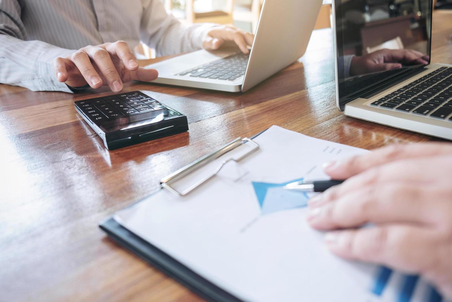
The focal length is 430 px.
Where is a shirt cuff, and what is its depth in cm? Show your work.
Pixel: (50, 71)
Opposite edges: (51, 90), (52, 49)
Size in pixels = sqrt((52 - 51)^2 + (90 - 49)^2) = 41 px
Physical size ≈ 7.0 cm
Distance from the camera = focal length * physical size / size in pixels = 430 * 7.0 / 41 = 73.4 cm
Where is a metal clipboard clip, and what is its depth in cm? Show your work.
Pixel: (205, 161)
Opposite edges: (162, 188), (253, 140)
Size in pixels = sqrt((253 - 162)^2 + (188 - 140)^2) = 103 px
Physical size ≈ 10.1 cm
Distance from the camera = focal length * physical size / size in pixels = 430 * 10.1 / 103 = 42.2 cm
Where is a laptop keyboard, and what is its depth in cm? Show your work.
Pixel: (220, 69)
Opposite edges: (176, 75), (247, 63)
Size in pixels = sqrt((247 - 176)^2 + (75 - 63)^2) = 72 px
Physical size ≈ 12.3 cm
Distance from the camera = focal length * physical size / size in pixels = 430 * 12.3 / 72 = 73.5 cm
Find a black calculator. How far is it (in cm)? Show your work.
Pixel: (130, 119)
Opposite edges: (78, 112), (187, 123)
Size in pixels = sqrt((187 - 78)^2 + (123 - 112)^2) = 110 px
Physical size ≈ 13.2 cm
Distance from the camera = focal length * physical size / size in pixels = 430 * 13.2 / 110 = 51.6 cm
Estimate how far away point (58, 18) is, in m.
0.963
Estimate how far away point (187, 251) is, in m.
0.335
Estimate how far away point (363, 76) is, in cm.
55.5
